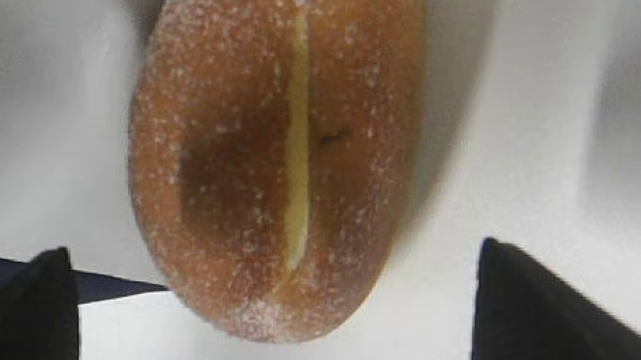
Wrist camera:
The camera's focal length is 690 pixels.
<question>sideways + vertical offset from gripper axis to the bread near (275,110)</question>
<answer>Right: 0.001 m, up: 0.022 m.</answer>
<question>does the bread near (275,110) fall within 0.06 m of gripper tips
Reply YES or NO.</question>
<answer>YES.</answer>
